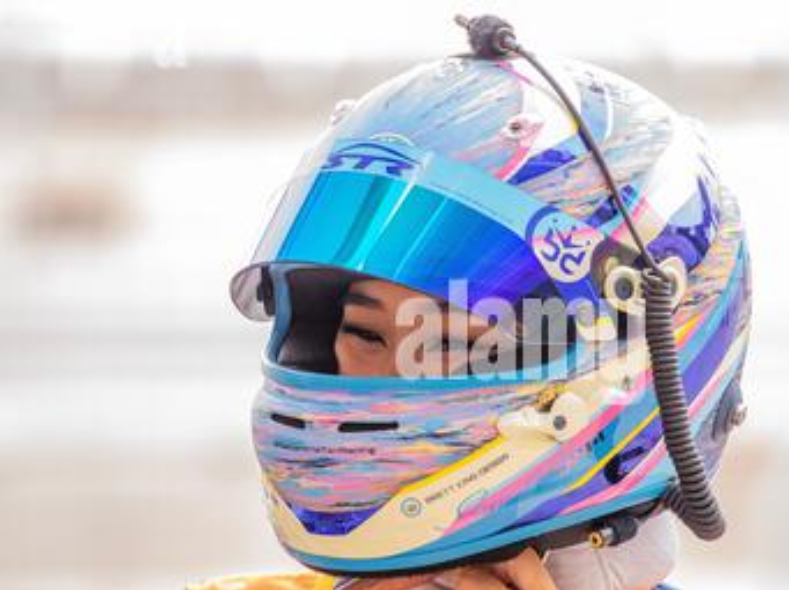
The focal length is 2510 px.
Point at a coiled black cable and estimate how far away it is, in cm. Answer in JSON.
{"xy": [655, 308], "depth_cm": 141.9}
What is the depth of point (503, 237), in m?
1.40
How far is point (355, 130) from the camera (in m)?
1.46
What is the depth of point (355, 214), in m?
1.42
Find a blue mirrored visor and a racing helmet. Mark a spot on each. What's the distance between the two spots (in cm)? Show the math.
Blue mirrored visor: at (422, 232), depth ~ 140.4 cm
Racing helmet: at (491, 251), depth ~ 140.1 cm
Difference across the image ~ 4.0 cm
Depth difference = 140.4 - 140.1 = 0.3 cm
Distance = sqrt(difference across the image**2 + depth difference**2) = sqrt(4.0**2 + 0.3**2) = 4.0 cm
